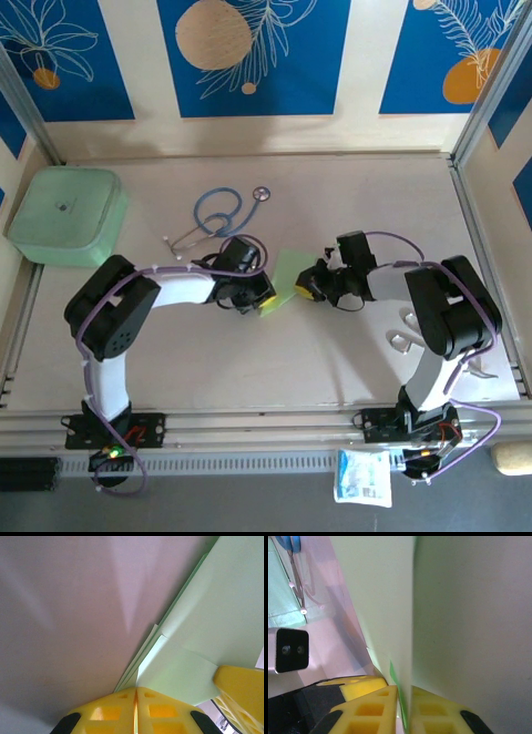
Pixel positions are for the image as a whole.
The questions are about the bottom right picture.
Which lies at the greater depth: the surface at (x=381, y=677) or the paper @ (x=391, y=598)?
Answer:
surface at (x=381, y=677)
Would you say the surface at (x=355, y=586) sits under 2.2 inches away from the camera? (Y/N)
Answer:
N
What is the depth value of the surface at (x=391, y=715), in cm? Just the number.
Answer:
6.1
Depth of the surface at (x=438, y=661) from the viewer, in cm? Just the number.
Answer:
8.2
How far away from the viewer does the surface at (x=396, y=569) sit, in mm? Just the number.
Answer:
82
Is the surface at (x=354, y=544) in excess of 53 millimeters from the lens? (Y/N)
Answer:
Y
